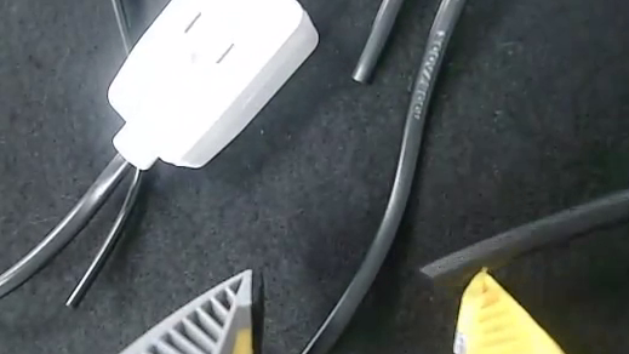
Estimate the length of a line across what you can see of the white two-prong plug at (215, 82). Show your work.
Real size ~ 3.4 cm
Edges: (150, 27), (254, 116)
Size in pixels = sqrt((254 - 150)**2 + (116 - 27)**2) = 137 px
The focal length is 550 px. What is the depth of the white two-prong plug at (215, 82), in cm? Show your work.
Distance from the camera = focal length * real size / size in pixels = 550 * 3.4 / 137 = 13.6 cm
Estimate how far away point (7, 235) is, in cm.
17.1
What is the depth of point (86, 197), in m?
0.16
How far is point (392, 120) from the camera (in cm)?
13.6
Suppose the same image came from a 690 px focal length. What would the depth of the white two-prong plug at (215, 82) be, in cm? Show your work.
Distance from the camera = focal length * real size / size in pixels = 690 * 3.4 / 137 = 17.1 cm
